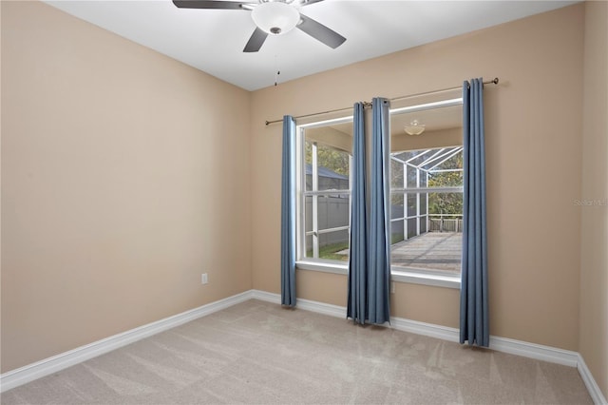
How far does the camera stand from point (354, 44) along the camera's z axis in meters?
3.19

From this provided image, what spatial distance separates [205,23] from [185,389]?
294 cm

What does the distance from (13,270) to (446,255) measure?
3723 mm

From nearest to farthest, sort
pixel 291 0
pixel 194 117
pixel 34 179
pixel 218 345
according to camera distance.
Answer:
pixel 291 0 → pixel 34 179 → pixel 218 345 → pixel 194 117

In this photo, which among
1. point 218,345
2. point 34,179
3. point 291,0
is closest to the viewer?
point 291,0

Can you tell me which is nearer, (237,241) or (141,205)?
(141,205)

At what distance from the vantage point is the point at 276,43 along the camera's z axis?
3.15m

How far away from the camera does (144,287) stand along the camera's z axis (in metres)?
3.19

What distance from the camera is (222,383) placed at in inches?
92.4

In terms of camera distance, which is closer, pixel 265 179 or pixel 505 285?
pixel 505 285

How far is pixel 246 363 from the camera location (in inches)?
104

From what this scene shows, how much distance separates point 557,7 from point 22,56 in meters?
4.18

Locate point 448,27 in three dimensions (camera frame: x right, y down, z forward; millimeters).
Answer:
(1309, -1584, 2885)

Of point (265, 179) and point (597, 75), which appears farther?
point (265, 179)

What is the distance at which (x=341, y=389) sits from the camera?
2.26 meters

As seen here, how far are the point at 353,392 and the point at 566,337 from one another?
182cm

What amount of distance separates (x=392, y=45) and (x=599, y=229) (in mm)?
2331

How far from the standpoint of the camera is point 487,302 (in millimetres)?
2787

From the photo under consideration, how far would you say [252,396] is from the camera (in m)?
2.19

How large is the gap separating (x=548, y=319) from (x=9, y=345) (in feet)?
13.6

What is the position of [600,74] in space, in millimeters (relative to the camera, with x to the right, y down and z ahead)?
(1987, -855, 2137)

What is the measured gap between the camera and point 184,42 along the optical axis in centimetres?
312

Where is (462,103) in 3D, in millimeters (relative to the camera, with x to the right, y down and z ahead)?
(1532, -961, 3092)
